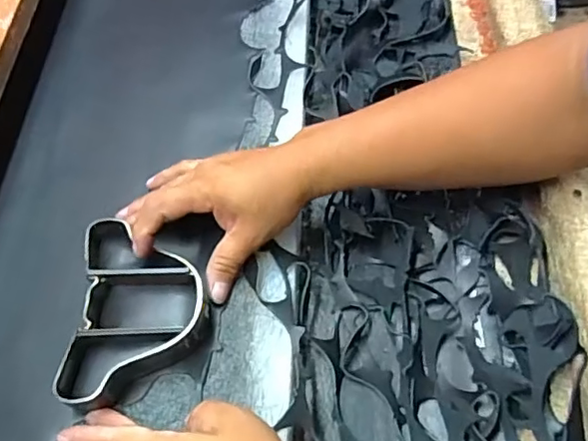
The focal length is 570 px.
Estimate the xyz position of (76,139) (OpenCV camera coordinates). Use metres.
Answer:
(-0.202, -0.076, 0.522)

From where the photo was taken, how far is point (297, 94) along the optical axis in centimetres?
53.2

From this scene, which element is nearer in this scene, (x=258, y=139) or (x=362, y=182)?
(x=362, y=182)

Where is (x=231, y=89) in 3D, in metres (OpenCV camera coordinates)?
(-0.060, -0.125, 0.540)

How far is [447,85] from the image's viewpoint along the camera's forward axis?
406mm

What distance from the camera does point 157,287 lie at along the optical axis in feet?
1.383

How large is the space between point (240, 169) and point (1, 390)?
0.776 ft

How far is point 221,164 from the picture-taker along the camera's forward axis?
41.7 centimetres

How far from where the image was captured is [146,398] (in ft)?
1.282

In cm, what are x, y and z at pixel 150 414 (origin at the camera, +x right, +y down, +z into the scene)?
(-9.8, 13.2, 38.4)

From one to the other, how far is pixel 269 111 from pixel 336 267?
160 mm

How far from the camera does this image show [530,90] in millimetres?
378

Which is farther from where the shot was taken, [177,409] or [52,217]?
[52,217]

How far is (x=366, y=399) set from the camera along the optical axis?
41.1 centimetres

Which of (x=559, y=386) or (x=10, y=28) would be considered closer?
(x=559, y=386)

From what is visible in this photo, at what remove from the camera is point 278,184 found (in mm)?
408

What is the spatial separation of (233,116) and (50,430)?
0.299m

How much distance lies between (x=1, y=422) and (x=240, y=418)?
0.616 feet

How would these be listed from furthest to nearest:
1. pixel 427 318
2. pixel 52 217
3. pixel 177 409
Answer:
pixel 52 217, pixel 427 318, pixel 177 409

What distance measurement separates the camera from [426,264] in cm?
45.0

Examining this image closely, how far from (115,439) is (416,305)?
232 mm

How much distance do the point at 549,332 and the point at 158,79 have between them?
1.381ft

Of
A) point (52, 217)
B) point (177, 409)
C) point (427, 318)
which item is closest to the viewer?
point (177, 409)
